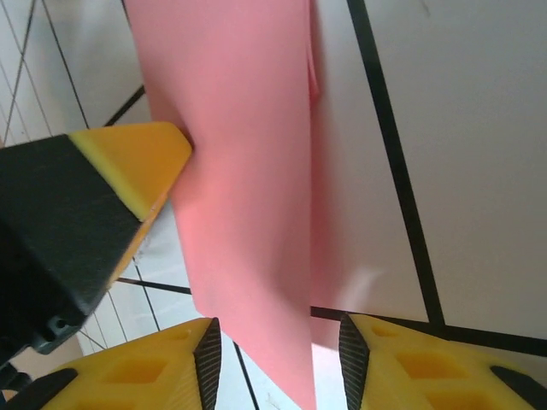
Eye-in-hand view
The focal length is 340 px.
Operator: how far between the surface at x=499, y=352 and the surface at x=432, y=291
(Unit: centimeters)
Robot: Just about 1.8 centimeters.
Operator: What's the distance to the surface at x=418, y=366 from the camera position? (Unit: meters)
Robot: Its depth is about 0.071 meters.
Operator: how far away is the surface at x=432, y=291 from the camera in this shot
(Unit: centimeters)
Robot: Around 8.0 centimeters.
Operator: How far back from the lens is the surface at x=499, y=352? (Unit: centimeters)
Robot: I'd estimate 7.3 centimeters.
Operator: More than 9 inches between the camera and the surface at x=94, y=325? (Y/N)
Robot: Y.
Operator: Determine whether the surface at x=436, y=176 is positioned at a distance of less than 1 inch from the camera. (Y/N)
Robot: N.
